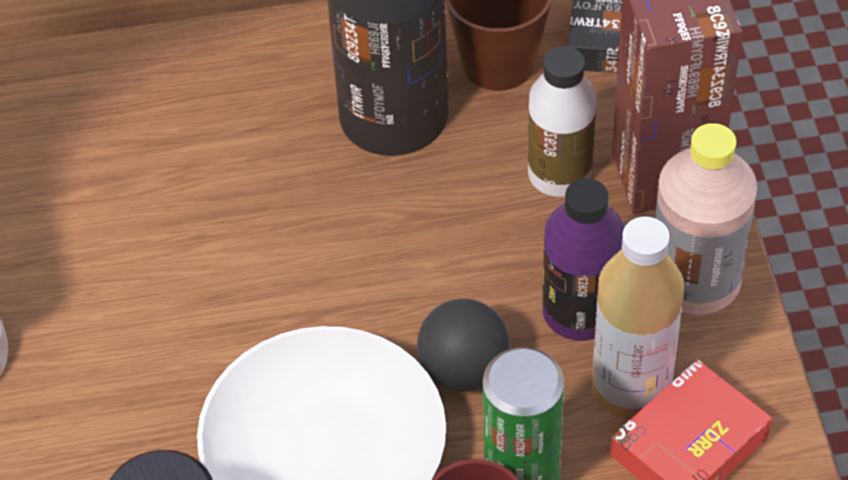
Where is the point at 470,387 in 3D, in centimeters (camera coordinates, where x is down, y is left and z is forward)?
(10.5, -3.3, 146.9)

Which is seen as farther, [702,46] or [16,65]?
[16,65]

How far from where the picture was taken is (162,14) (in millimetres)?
1950

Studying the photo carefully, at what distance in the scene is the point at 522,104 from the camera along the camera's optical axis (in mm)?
1656

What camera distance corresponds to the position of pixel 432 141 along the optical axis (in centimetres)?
163.5

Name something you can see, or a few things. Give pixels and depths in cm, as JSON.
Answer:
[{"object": "bottle", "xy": [637, 320], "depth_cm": 137.8}, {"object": "can", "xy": [524, 413], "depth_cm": 133.4}]

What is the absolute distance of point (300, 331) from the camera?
4.867ft

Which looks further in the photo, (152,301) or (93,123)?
(93,123)

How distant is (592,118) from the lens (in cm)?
154.4

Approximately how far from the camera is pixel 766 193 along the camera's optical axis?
236.4 cm

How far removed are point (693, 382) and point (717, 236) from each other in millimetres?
105

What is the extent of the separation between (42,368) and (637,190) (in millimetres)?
464

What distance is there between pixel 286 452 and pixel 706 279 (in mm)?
328

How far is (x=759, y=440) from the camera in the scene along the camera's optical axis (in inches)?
57.32

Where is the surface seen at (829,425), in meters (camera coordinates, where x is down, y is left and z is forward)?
(0.196, -0.429, 2.181)

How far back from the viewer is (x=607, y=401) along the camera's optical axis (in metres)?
1.474

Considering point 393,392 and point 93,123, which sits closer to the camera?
point 393,392

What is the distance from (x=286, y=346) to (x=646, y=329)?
10.56 inches
